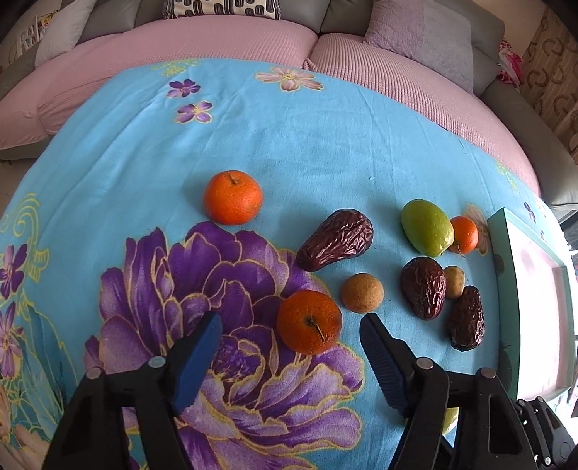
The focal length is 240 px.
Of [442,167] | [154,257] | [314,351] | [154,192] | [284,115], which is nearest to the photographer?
[314,351]

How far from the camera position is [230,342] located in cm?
12.3

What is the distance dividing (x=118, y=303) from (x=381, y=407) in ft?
0.60

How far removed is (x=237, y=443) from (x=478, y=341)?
182mm

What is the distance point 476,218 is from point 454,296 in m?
0.14

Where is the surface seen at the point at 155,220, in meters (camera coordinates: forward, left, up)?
(0.148, 0.094, 0.012)

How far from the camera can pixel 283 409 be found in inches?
4.30

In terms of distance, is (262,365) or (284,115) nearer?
(262,365)

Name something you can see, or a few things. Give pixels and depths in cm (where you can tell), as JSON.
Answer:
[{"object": "pink-covered sofa", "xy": [215, 45]}, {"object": "orange", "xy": [310, 321], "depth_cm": 11.5}]

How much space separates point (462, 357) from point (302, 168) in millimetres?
215

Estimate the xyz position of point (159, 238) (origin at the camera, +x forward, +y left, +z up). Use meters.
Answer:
(0.142, 0.086, -0.001)

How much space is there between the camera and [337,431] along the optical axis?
4.18 inches

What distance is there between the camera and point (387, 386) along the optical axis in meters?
0.07

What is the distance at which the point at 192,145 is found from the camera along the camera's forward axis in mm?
188

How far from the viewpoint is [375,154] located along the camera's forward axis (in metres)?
0.23

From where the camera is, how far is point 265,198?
176mm

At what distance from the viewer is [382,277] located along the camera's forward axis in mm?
162

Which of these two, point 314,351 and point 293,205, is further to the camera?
point 293,205
